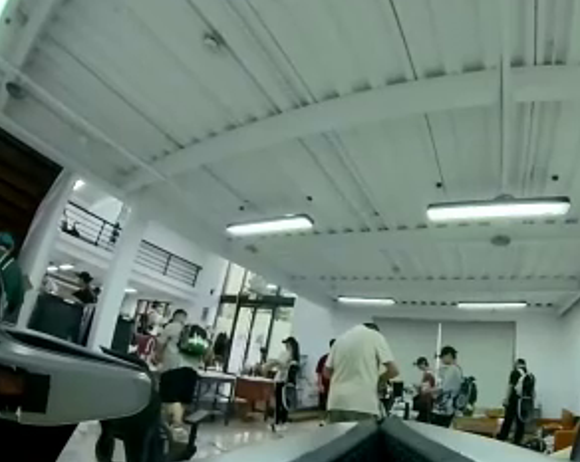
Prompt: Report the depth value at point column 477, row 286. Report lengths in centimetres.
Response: Its depth is about 397.7 centimetres.

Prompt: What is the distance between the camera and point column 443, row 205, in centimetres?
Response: The camera is 228.2 centimetres from point column 443, row 205.

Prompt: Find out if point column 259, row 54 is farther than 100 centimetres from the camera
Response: yes

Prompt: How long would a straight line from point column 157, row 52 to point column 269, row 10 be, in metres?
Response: It comes to 0.931 metres.

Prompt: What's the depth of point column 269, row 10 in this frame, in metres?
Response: About 1.639 metres.

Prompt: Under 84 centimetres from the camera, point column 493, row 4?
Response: no

